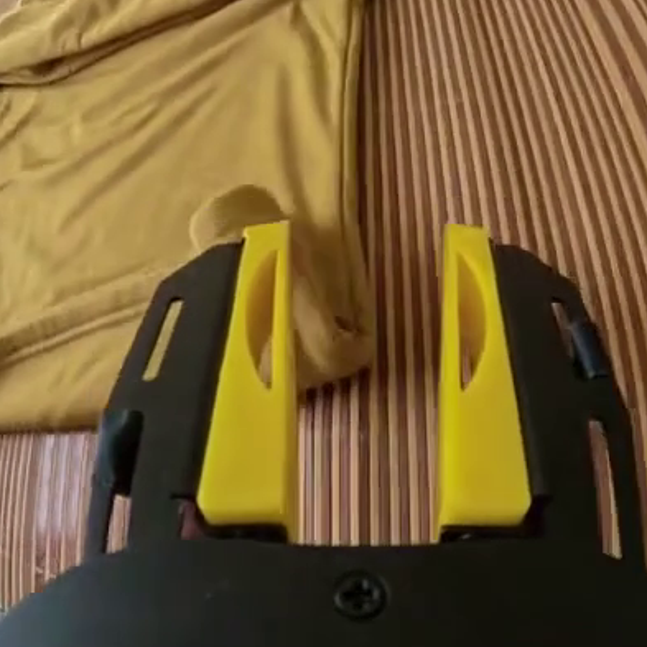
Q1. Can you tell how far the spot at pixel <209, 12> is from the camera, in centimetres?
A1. Estimated at 35.3cm.

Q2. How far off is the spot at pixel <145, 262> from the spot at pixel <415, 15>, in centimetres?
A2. Roughly 27.2cm.

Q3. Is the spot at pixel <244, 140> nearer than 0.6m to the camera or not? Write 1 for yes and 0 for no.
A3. 1

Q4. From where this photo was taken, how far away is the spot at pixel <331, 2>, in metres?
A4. Approximately 0.310m.

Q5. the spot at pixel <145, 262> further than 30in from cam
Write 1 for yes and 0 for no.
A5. 0

